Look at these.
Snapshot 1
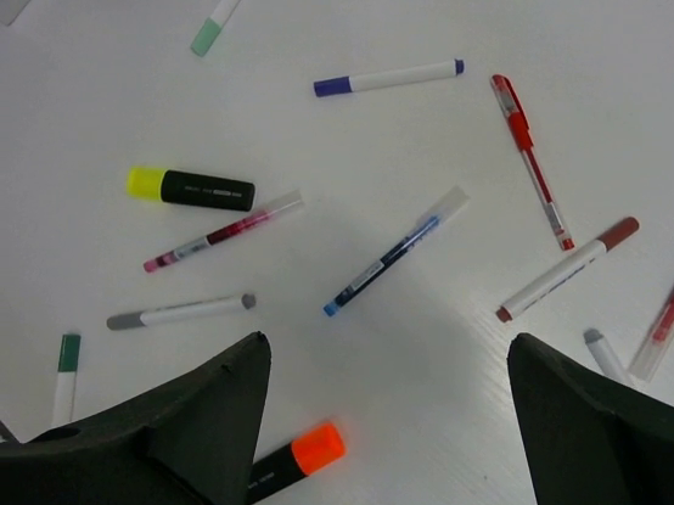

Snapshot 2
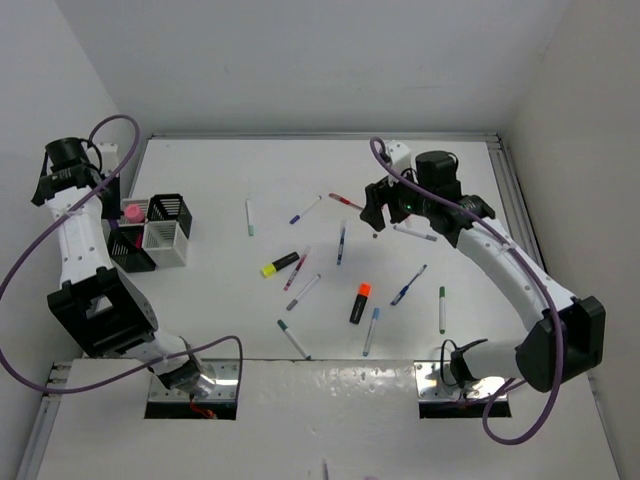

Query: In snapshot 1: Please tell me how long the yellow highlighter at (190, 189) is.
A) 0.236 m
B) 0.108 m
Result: B
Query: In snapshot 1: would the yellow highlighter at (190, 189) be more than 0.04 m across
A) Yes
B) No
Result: B
